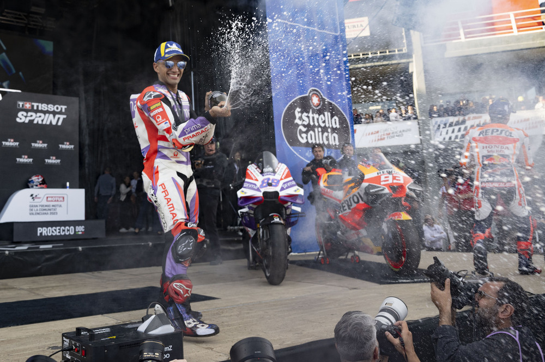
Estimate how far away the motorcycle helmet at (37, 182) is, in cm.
769.9
